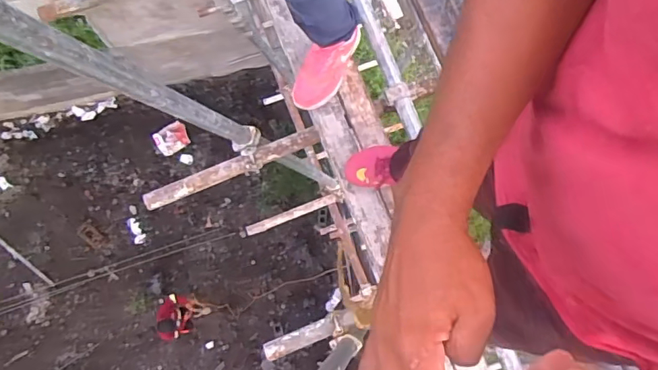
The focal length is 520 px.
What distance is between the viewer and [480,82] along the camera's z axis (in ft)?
1.120

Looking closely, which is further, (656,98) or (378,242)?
(378,242)

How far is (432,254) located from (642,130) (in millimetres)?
135

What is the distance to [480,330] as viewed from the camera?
0.325 m

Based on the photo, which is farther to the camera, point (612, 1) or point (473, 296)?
point (473, 296)

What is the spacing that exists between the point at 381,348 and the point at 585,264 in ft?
0.524

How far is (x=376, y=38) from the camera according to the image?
1528 millimetres

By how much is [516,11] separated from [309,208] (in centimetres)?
261.7

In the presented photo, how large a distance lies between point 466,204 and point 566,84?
11.3 cm

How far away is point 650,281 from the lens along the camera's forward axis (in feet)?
0.969

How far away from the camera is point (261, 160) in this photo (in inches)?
58.51

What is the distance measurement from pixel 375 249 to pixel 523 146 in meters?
0.994

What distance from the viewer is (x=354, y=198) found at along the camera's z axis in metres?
1.433

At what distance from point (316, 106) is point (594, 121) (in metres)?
1.163

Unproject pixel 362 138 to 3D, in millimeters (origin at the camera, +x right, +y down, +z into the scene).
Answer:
(96, -133, 1483)

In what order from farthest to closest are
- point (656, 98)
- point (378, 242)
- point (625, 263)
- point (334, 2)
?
point (378, 242) > point (334, 2) > point (625, 263) > point (656, 98)

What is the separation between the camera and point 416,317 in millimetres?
316

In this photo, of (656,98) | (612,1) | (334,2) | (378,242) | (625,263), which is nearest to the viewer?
(656,98)

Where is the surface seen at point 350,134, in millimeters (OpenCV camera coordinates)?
(60, -144, 1460)

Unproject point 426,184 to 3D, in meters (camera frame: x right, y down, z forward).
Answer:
(0.065, 0.000, 0.344)

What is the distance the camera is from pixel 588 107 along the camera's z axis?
325 mm

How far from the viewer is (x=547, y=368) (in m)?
0.329

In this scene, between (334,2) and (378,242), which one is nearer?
(334,2)
